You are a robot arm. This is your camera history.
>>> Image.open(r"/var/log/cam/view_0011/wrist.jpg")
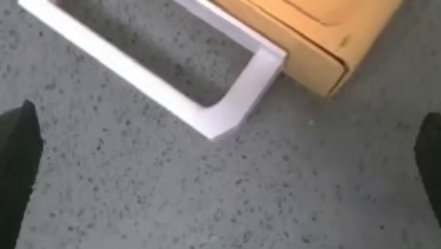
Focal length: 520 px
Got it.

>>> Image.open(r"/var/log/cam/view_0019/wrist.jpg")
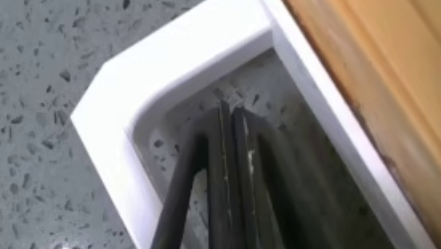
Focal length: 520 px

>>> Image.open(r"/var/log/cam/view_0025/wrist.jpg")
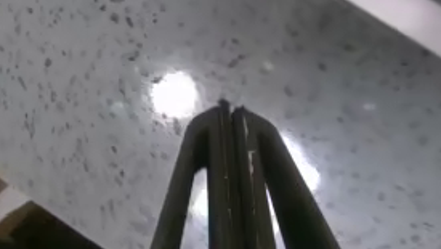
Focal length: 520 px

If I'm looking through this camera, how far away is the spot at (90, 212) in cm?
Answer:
21.7 cm.
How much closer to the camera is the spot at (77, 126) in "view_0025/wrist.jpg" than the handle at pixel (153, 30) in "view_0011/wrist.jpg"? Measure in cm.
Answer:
11.2 cm.
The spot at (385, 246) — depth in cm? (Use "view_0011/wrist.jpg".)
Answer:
29.6 cm.
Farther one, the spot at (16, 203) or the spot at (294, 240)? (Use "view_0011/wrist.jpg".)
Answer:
The spot at (294, 240).
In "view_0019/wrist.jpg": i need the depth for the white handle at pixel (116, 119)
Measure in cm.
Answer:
12.3 cm.
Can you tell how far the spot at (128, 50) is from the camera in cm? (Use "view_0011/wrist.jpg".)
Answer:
31.9 cm.
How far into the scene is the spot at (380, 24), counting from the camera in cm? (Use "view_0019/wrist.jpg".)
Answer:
8.2 cm.
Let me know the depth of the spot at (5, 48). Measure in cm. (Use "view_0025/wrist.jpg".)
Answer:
20.6 cm.
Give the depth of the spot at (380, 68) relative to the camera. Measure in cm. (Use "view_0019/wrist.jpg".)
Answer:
8.1 cm.
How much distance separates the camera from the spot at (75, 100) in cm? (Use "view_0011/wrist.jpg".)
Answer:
31.7 cm.
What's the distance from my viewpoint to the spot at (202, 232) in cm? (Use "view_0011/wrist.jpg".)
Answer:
30.2 cm.
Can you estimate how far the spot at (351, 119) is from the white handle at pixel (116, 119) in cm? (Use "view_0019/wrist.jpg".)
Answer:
5.4 cm.
